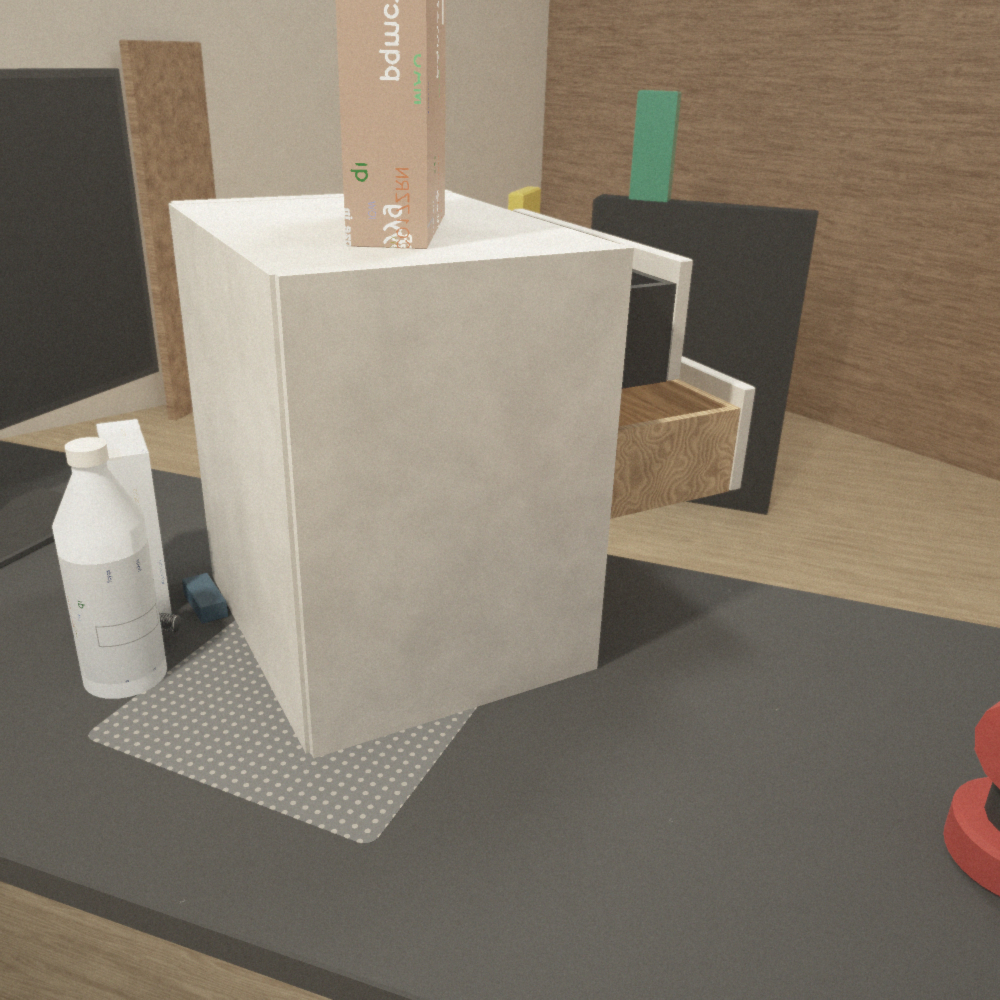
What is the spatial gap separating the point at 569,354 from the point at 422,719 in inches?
12.56

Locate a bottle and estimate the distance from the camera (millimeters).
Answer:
[108,578], 749 millimeters

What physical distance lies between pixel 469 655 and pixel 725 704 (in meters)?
0.228

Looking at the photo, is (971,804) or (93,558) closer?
(971,804)

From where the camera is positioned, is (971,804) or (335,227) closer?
(971,804)

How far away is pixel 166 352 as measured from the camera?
134.51 inches

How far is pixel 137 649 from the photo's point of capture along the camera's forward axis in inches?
30.98

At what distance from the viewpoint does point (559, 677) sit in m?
0.835

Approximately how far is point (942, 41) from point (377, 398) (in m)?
3.134

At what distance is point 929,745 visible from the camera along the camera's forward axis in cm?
77.2

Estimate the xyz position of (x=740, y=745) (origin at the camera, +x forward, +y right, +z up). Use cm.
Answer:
(76.5, 19.5, -19.9)

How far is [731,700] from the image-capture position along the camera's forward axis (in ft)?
2.685

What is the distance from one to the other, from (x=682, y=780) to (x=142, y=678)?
454 mm

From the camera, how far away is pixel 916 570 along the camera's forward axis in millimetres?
2655

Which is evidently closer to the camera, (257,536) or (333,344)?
(333,344)

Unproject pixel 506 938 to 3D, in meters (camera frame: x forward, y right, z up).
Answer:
(0.593, 0.004, -0.275)

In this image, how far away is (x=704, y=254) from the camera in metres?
2.692

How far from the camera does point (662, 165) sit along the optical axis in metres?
2.639
